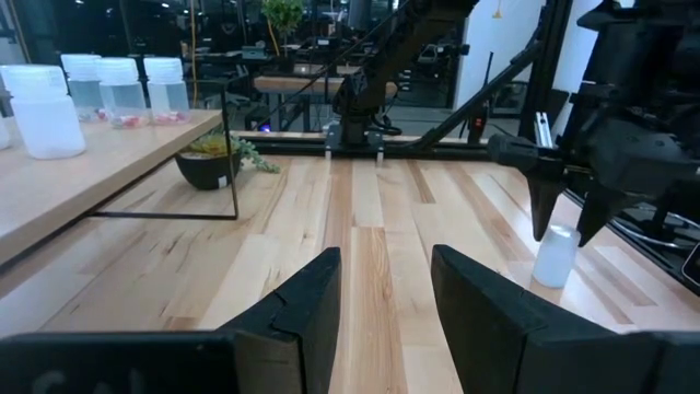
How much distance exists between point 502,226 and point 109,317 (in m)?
0.475

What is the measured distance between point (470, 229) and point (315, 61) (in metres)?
2.136

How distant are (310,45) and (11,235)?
244.4 centimetres

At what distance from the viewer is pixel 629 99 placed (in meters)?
0.284

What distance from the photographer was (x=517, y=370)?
6.0 centimetres

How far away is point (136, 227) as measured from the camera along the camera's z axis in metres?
0.463

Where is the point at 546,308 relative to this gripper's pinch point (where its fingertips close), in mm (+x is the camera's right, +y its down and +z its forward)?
(26, 1, -43)

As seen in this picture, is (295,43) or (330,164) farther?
(295,43)

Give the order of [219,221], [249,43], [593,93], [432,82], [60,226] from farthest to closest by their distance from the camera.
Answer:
[432,82] > [249,43] > [219,221] > [593,93] > [60,226]

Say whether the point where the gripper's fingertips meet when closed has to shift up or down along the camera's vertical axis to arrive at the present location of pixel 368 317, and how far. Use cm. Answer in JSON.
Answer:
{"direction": "down", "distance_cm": 8.9}

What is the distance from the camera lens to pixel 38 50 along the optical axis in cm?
370.3

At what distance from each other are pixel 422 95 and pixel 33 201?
401.5cm

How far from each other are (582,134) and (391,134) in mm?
521

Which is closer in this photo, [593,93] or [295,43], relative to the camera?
[593,93]

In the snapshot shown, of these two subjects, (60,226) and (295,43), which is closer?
(60,226)

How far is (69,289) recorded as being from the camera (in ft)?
1.141

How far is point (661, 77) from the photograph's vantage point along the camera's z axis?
273mm

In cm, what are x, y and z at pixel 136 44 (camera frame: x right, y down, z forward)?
(-230.0, -165.9, 371.2)

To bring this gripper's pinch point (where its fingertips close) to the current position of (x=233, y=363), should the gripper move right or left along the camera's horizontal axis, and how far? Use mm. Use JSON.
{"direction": "left", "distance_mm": 22}

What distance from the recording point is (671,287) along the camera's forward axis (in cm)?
38.3

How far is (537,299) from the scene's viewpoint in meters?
0.070

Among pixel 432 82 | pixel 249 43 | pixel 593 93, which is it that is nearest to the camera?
pixel 593 93

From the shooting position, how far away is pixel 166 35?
12.079 feet

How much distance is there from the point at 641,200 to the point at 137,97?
0.492m

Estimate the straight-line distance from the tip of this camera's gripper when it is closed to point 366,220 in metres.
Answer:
0.392

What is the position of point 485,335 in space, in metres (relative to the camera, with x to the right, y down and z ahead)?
(0.027, 0.027, 0.072)

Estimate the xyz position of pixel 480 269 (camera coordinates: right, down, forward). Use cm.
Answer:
(3.1, 1.7, 8.6)
